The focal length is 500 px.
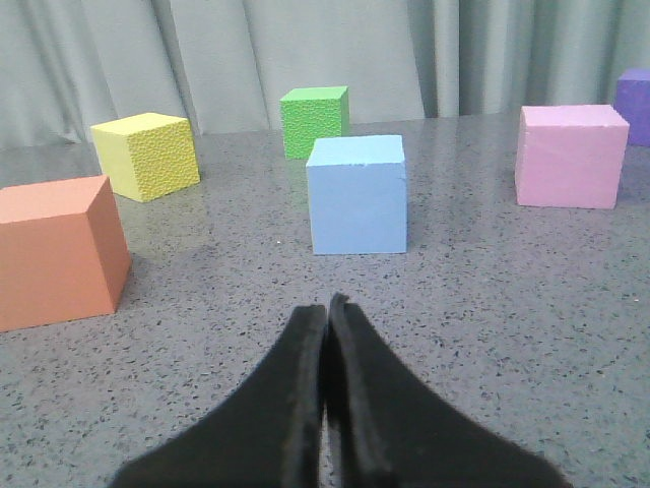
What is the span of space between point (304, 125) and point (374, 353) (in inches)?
16.56

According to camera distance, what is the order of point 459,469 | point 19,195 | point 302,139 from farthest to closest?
point 302,139
point 19,195
point 459,469

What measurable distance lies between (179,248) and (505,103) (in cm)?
46.5

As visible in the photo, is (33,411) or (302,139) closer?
(33,411)

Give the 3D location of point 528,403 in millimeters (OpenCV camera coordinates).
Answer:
(80, 72, 198)

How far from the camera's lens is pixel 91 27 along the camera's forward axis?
58.4 centimetres

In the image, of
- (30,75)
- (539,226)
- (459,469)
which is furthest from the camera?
(30,75)

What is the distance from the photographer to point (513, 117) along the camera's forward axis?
595 mm

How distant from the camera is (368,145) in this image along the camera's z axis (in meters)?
0.32

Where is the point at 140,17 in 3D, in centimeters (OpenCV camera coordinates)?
(-21.4, -23.5, 57.9)

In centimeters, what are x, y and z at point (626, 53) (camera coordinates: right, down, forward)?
(37.8, -21.1, 63.2)

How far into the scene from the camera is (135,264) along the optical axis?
0.33 meters

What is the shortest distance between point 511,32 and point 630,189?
0.991ft

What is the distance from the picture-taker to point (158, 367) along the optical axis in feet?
0.77

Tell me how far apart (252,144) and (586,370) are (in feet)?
1.44

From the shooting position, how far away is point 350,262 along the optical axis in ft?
1.02

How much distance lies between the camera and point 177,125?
1.431 feet

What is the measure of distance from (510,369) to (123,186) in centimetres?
35.3

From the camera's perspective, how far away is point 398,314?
0.26 m

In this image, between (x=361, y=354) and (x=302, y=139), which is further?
(x=302, y=139)

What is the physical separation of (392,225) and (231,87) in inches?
14.82

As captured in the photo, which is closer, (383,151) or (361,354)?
(361,354)

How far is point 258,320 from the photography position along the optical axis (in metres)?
0.26
